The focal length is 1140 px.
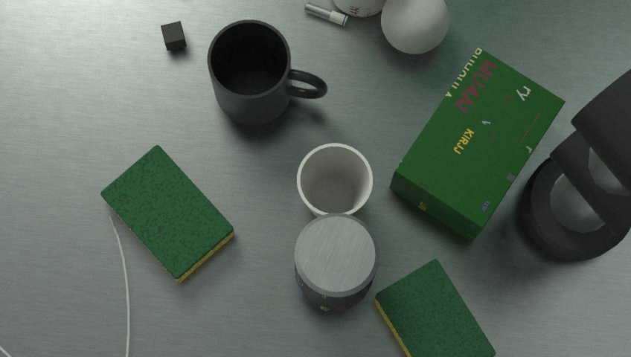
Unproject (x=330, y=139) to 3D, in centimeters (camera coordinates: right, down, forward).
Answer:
(1.5, -3.8, 112.4)

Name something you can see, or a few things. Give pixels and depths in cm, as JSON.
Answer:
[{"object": "sponge", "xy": [168, 213], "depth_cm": 107.8}, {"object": "mug", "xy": [254, 71], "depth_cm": 113.5}]

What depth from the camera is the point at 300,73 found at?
1059 mm

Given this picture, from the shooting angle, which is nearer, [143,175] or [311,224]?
[311,224]

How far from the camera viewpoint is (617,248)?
110.0 cm

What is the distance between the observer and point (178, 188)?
1084 millimetres

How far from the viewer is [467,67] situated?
1.069 m

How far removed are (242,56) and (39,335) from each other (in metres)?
0.334

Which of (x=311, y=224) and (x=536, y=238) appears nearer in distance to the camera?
(x=311, y=224)

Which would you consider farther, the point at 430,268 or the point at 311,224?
the point at 430,268

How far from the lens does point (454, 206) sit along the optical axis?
103.8 centimetres

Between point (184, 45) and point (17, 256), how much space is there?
10.36 inches

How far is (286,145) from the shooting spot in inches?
44.18

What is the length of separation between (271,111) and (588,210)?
1.032 ft

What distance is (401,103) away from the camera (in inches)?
44.61

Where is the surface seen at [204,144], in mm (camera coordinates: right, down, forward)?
(-109, -33, 1122)

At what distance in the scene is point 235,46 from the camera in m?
1.111

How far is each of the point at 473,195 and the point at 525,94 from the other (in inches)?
4.34
